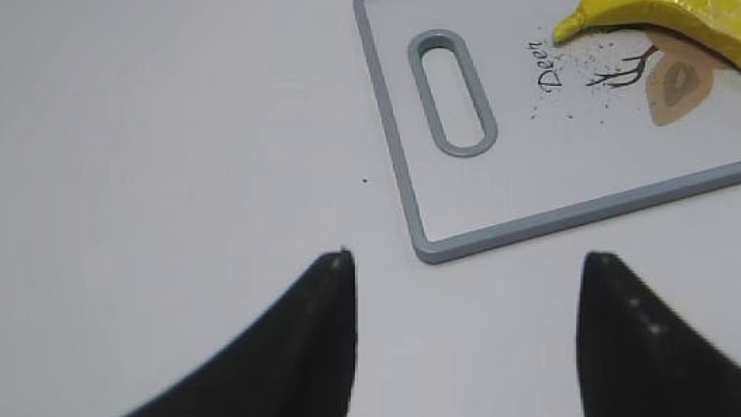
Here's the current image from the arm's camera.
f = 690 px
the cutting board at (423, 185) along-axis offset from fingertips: 0.261 m
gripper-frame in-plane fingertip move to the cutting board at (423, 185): left: 0.022 m; down: 0.102 m
